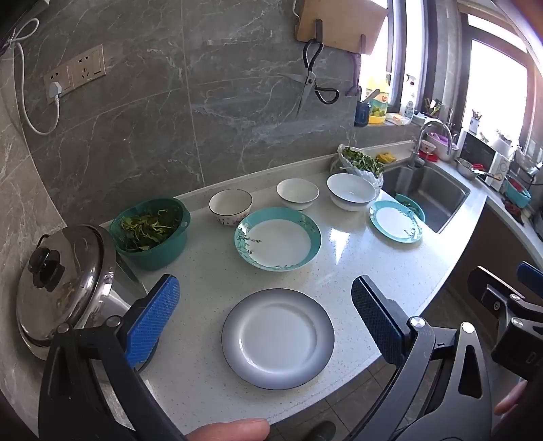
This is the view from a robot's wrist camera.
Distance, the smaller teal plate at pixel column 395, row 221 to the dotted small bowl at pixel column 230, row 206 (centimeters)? 62.4 cm.
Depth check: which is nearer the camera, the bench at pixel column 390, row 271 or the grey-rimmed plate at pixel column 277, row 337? The grey-rimmed plate.
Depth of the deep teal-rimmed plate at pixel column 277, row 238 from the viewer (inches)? 25.5 in.
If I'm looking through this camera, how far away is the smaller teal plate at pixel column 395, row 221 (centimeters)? 69.4 cm.
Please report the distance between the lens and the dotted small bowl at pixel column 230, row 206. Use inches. 28.1 in.
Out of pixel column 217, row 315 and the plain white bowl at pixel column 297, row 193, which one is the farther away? The plain white bowl at pixel column 297, row 193.
